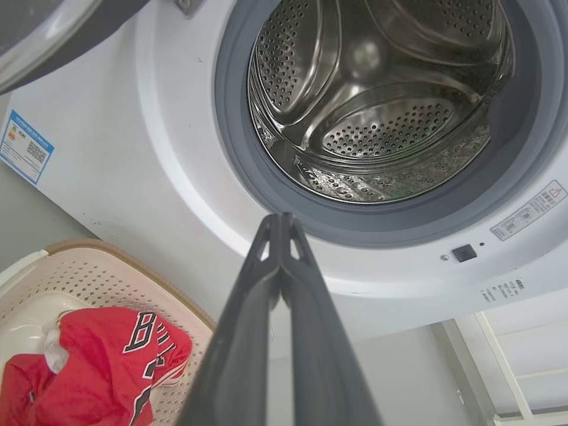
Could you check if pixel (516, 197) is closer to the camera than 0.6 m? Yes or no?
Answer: Yes.
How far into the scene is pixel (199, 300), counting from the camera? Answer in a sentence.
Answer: The estimated depth of pixel (199, 300) from the camera is 53.6 cm.
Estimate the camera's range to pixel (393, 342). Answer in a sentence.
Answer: From where the picture was taken, pixel (393, 342) is about 113.1 cm away.
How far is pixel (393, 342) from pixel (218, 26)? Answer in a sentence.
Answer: As the crow flies, pixel (393, 342) to pixel (218, 26) is 119.4 cm.
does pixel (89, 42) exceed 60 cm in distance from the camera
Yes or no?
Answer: No.
